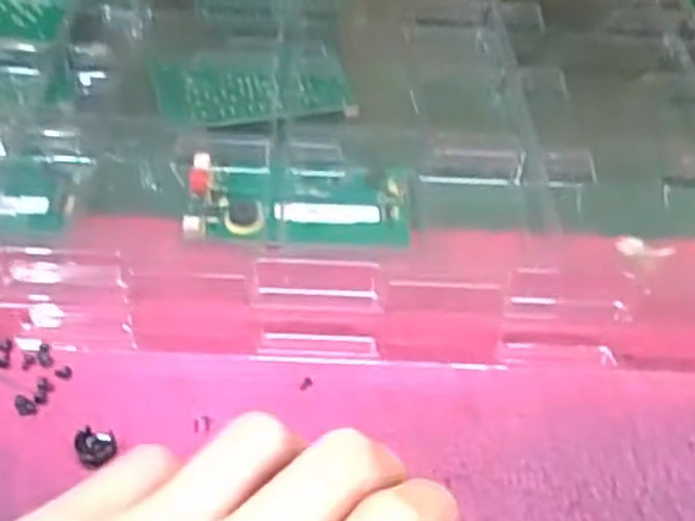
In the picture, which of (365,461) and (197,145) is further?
(197,145)

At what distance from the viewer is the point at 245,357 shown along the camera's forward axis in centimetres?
33.8

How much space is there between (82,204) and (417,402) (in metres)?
0.183

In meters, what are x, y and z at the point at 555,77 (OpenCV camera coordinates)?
(0.110, -0.096, 0.445)

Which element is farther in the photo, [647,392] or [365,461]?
[647,392]

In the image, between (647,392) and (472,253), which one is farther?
(472,253)

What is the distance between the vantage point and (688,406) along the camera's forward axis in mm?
342

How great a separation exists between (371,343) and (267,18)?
23.5cm

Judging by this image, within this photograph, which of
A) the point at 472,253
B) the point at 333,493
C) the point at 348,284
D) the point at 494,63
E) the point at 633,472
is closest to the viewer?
the point at 333,493

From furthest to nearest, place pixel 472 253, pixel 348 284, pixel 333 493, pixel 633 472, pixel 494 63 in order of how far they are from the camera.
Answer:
pixel 494 63 → pixel 472 253 → pixel 348 284 → pixel 633 472 → pixel 333 493

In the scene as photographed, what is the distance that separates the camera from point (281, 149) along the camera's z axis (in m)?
0.387

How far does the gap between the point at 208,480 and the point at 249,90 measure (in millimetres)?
308

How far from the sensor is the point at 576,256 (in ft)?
1.291

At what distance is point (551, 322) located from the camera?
360 millimetres

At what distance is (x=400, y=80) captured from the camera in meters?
0.461

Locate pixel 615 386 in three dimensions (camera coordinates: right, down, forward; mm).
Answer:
(111, 52, 346)

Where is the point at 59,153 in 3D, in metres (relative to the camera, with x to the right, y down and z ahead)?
(-0.137, -0.051, 0.392)

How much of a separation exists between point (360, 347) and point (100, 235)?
0.417 ft

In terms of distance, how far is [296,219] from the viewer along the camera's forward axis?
1.261 feet

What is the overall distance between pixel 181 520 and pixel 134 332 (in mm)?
180

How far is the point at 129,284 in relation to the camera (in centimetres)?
35.3

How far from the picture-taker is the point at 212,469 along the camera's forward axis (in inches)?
7.13

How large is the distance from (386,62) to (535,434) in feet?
0.779
